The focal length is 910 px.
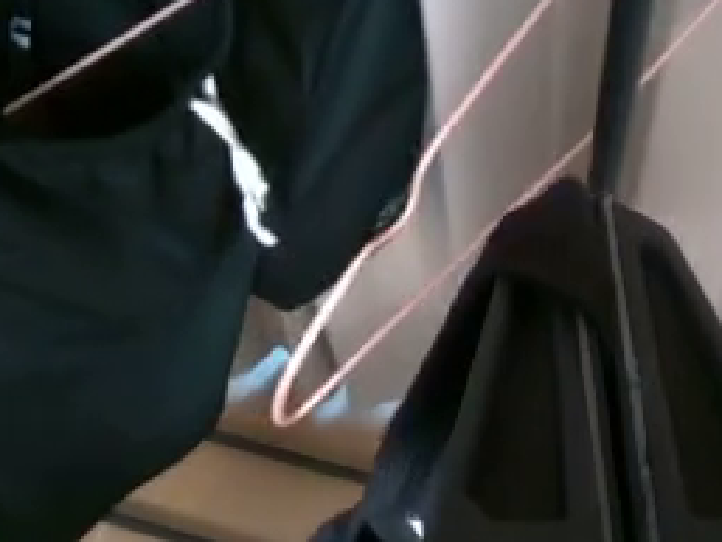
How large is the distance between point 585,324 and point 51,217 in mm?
540

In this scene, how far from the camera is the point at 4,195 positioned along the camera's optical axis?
1.897 feet

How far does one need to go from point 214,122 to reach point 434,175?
1.153 ft

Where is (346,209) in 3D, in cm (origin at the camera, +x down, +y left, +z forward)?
(-5.5, 0.7, 84.9)

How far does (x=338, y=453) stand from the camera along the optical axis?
1480 mm

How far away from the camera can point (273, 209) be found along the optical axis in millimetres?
755

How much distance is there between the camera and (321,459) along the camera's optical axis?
1.48 metres

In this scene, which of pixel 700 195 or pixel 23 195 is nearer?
pixel 23 195

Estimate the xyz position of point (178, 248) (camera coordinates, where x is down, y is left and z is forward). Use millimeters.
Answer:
(-16, 124, 688)

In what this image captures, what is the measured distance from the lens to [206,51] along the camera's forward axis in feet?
2.05

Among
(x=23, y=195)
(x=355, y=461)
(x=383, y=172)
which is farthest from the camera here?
(x=355, y=461)

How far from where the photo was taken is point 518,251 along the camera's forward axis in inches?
4.80

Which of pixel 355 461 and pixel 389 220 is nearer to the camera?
pixel 389 220

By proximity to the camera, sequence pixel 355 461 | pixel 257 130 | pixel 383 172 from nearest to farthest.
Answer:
pixel 257 130, pixel 383 172, pixel 355 461

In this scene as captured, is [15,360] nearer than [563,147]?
Yes

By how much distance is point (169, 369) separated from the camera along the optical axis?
783 mm

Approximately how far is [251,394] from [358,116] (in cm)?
87.1

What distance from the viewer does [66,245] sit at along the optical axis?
62.7 cm

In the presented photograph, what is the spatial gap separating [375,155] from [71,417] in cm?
32.0

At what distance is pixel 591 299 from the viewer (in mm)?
112

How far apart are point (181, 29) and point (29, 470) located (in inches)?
13.79

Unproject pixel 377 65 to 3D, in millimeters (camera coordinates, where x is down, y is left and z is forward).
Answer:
(-165, -18, 749)

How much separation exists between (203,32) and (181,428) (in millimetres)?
363
